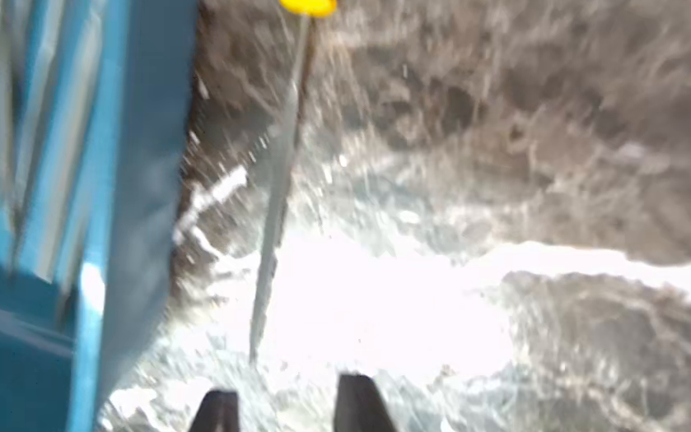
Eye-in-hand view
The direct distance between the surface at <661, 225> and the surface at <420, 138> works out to 6.6 centimetres.
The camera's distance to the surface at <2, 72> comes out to 18.2 centimetres.
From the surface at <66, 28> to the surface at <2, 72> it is 3.1 centimetres.
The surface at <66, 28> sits 17.5 centimetres from the camera.
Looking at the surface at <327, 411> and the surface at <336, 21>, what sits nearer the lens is the surface at <336, 21>.
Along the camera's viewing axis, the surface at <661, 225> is 16.6 centimetres out.
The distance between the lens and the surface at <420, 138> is 17.0 centimetres.
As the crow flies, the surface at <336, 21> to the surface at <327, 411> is 12.2 centimetres.
